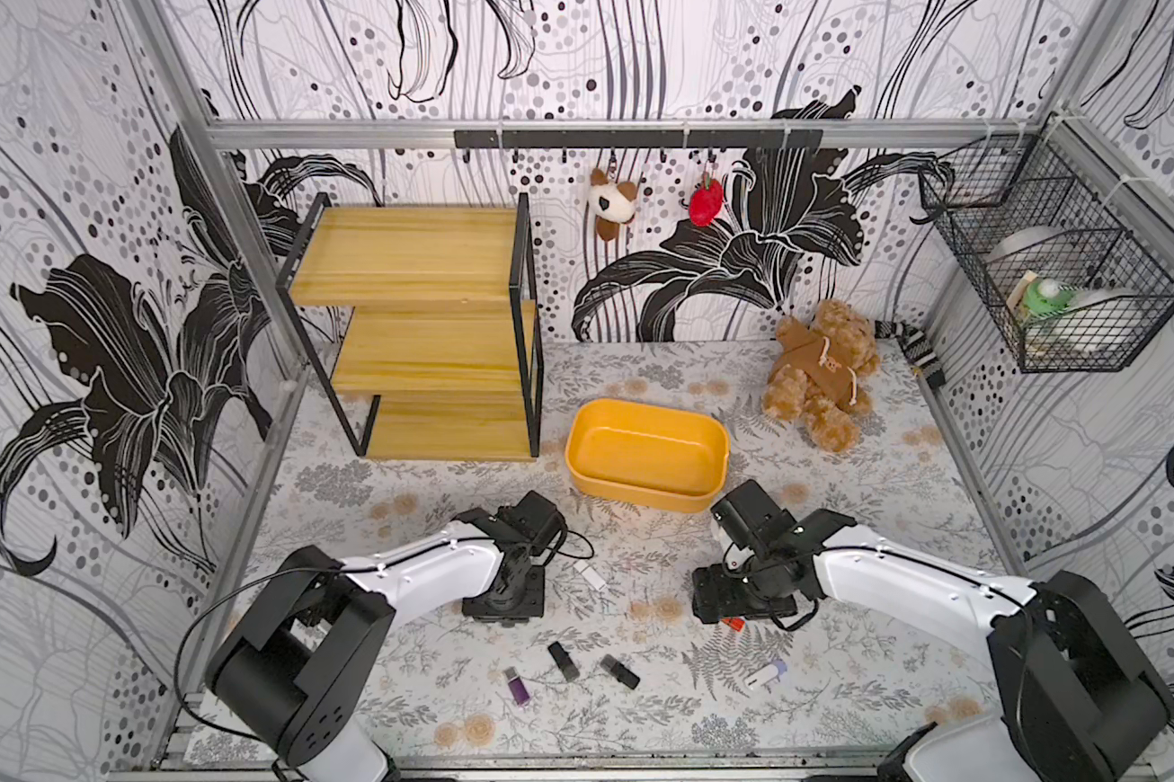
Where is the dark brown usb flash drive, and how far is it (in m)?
(630, 679), 0.850 m
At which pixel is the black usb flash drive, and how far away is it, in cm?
(567, 666), 85.9 cm
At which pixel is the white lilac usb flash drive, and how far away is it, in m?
(777, 669), 0.852 m
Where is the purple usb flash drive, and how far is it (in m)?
(519, 688), 0.845 m
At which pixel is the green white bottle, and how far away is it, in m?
(1047, 297), 0.800 m
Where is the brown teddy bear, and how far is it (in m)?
(825, 364), 1.077 m
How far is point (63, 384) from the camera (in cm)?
70.4
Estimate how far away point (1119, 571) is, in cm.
82.5
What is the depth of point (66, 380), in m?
0.71
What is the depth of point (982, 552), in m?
0.96
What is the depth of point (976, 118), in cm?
94.6
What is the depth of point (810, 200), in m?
1.05
